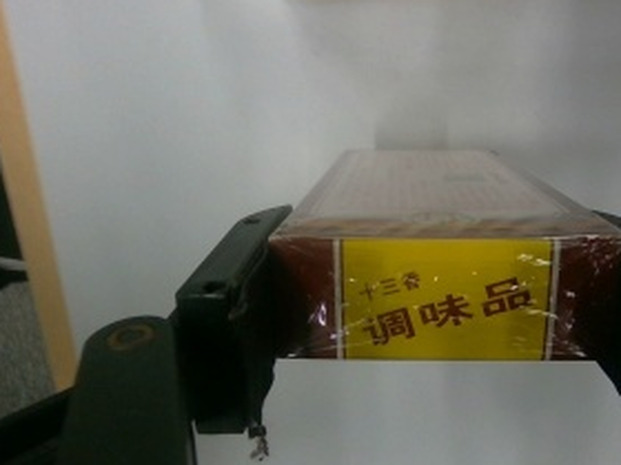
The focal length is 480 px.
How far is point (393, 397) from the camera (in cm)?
25.7
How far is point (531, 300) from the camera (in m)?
0.080
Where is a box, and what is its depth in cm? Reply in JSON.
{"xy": [442, 262], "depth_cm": 7.8}
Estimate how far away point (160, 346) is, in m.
0.067
